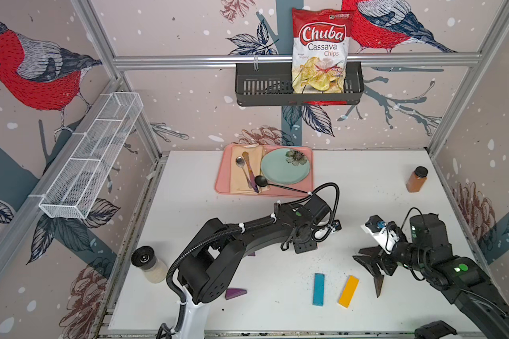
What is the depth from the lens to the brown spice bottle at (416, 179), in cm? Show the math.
Real size ≈ 11.0 cm
Edge pixels: (410, 192), (423, 166)
Size in pixels = √((423 - 410)² + (192 - 166)²) = 29 px
Focal length ≈ 290 px
Depth = focal length × real size / size in pixels = 290 × 11.0 / 29 = 110.0 cm
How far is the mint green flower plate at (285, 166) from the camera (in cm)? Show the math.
Real size ≈ 19.9 cm
Edge pixels: (260, 166), (310, 166)
Size in pixels = 310 - 260 = 50 px
Depth = focal length × real size / size in pixels = 290 × 19.9 / 50 = 115.4 cm
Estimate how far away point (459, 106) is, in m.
1.071
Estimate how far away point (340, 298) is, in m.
0.850
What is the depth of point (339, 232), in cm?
85.3
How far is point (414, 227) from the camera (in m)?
0.613
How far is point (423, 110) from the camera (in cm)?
112.0
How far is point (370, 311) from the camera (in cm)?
83.0
